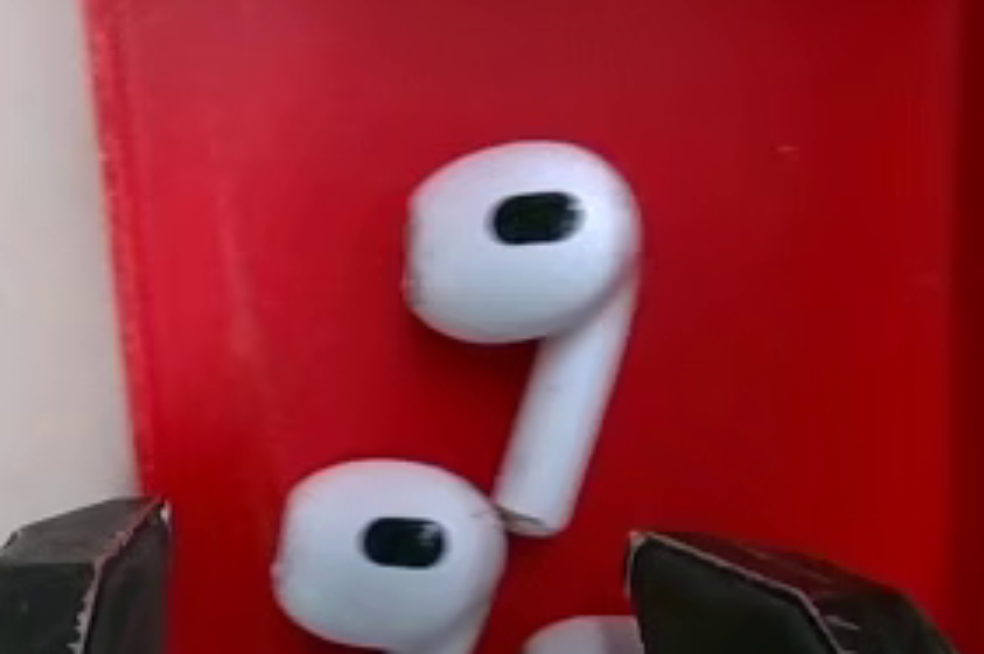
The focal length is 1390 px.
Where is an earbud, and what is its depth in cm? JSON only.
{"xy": [520, 229], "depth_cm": 10.0}
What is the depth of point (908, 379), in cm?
11.6
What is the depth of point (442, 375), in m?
0.113
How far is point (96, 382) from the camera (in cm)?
11.4
